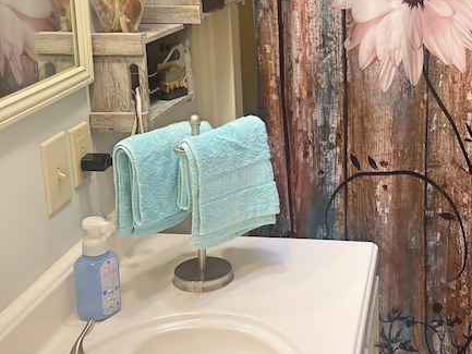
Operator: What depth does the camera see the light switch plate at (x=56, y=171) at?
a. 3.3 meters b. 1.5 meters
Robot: b
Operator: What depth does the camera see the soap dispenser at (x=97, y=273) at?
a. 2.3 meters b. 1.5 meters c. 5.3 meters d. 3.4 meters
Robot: b
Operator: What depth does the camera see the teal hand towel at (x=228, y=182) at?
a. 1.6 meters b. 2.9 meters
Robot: a
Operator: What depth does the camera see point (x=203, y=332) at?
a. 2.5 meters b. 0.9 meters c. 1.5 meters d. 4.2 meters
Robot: c
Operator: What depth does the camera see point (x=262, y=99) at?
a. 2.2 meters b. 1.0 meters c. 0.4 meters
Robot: a
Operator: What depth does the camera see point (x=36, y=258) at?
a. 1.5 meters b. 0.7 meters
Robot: a
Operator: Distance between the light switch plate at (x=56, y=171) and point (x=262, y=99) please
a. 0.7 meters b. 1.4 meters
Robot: a
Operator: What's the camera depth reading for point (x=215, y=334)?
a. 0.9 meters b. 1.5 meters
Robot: b
